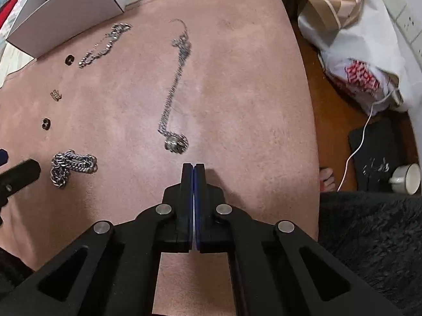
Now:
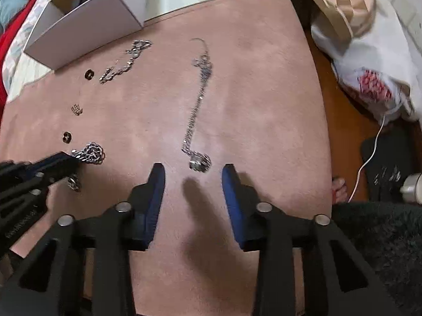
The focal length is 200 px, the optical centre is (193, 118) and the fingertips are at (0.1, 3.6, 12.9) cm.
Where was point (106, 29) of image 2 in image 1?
[87, 13]
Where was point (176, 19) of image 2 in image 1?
[156, 2]
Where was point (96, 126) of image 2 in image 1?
[74, 110]
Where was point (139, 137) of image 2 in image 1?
[116, 120]
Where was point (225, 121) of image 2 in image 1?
[204, 100]
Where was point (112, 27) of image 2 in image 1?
[93, 12]
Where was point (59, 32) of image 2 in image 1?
[39, 18]
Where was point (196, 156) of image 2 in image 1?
[172, 137]
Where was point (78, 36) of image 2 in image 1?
[59, 21]
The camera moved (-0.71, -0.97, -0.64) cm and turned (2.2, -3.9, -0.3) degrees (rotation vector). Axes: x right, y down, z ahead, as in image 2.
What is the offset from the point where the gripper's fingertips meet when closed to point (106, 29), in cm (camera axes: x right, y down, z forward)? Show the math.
Match in image 1: (87, 13)
Lens distortion: too large to triangulate
Depth ≈ 20.9 cm
Right of the camera ≈ -10.6 cm
Down from the camera ≈ -10.9 cm
From the fingertips = (right, down, depth) - fingertips = (-10.6, -10.9, 20.9) - (0.1, 3.6, 12.9) = (-10.7, -14.5, 8.0) cm
Is that point where the fingertips would close? no
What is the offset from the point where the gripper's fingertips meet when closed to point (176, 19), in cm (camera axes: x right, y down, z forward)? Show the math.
Match in image 1: (156, 2)
Lens distortion: too large to triangulate
Depth ≈ 20.8 cm
Right of the camera ≈ -1.9 cm
Down from the camera ≈ -11.4 cm
From the fingertips = (right, down, depth) - fingertips = (-1.9, -11.4, 20.8) - (0.1, 3.6, 12.9) = (-2.0, -15.0, 7.9) cm
Is that point where the fingertips would close? no
